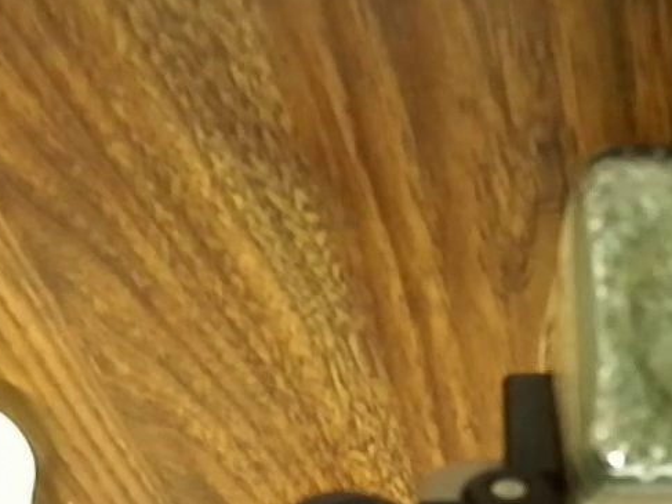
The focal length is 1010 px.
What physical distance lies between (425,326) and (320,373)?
0.105 feet

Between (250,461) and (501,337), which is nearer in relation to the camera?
(501,337)

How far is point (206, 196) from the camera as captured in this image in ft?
0.73

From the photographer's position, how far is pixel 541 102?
0.611ft

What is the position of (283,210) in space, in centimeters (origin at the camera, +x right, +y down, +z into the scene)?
(-1.0, -0.8, 21.8)

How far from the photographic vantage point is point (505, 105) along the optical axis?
189 millimetres

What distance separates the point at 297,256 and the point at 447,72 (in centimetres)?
5.8

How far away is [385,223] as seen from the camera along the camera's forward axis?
21.3 centimetres

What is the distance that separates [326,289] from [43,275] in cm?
6.8

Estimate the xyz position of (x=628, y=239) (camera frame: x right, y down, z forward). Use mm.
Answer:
(33, -2, 113)

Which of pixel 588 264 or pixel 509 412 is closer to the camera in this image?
pixel 588 264

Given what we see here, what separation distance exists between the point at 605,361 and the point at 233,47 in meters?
0.11

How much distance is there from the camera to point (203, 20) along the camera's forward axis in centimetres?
19.6

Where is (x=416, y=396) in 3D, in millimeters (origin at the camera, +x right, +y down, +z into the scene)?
(19, 35, 243)

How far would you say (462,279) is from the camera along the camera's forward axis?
21.7cm

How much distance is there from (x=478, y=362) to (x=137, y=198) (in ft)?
0.27

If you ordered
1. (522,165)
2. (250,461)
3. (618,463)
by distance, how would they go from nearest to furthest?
(618,463), (522,165), (250,461)

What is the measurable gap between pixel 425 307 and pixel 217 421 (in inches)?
2.88

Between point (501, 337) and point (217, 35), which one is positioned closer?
point (217, 35)

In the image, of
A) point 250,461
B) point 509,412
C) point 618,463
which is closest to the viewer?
point 618,463

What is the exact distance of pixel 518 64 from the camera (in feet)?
0.60

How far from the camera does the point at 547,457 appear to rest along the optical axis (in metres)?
0.13

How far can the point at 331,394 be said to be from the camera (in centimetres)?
25.0
